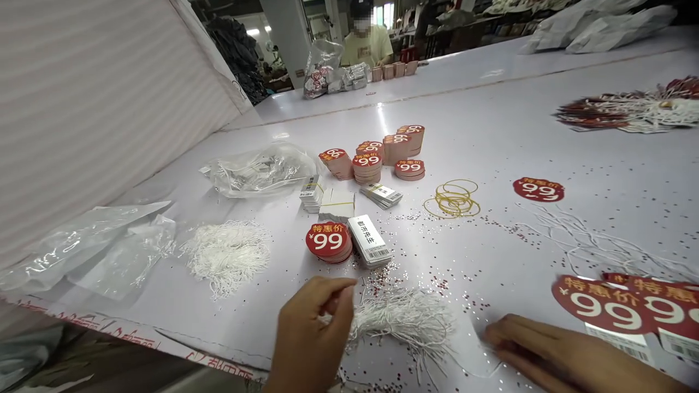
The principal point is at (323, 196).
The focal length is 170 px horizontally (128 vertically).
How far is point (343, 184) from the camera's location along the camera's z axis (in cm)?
46.3

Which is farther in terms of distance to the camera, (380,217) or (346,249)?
(380,217)

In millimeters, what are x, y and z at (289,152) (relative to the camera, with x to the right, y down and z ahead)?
(-92, -158, 464)

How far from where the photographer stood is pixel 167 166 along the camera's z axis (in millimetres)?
936

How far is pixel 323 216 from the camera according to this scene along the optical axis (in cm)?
37.4

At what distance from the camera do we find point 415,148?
457mm

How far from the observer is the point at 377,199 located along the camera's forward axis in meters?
0.38

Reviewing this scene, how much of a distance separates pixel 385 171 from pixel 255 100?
8.892 ft

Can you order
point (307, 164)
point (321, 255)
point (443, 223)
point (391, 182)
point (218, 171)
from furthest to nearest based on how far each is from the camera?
point (307, 164) > point (391, 182) > point (218, 171) > point (443, 223) > point (321, 255)

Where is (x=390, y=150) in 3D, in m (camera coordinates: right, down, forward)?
(0.173, -0.156, 0.437)

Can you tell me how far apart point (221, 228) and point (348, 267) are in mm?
292

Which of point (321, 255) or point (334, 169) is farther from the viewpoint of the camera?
point (334, 169)

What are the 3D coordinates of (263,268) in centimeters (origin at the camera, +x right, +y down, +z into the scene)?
(-11.6, 18.5, 33.0)

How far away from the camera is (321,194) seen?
396mm

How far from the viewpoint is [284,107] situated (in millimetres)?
2663

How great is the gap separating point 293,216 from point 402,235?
0.24 metres

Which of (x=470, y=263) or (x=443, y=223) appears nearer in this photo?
(x=470, y=263)

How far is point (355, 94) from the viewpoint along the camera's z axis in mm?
1207

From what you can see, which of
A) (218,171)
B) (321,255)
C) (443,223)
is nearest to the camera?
(321,255)

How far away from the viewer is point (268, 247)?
36.2 cm

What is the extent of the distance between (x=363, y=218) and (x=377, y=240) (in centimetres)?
5.1

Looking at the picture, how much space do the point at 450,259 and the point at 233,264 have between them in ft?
1.25

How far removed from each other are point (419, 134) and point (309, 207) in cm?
37.5
